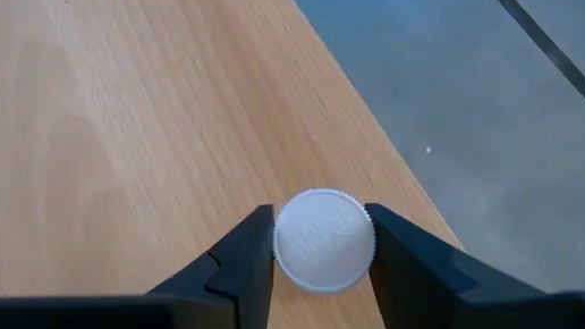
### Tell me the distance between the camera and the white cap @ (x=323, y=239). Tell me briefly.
Roughly 9.4 cm.

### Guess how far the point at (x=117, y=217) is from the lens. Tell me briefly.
15.0 cm, roughly.

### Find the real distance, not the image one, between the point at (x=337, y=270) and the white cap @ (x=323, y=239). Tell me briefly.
0.8 cm

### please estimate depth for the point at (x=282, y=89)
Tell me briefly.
Roughly 17.4 cm from the viewpoint.

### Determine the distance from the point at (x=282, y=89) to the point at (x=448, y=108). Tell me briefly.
That's roughly 132.1 cm.

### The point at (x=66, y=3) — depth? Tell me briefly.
Depth: 17.8 cm.

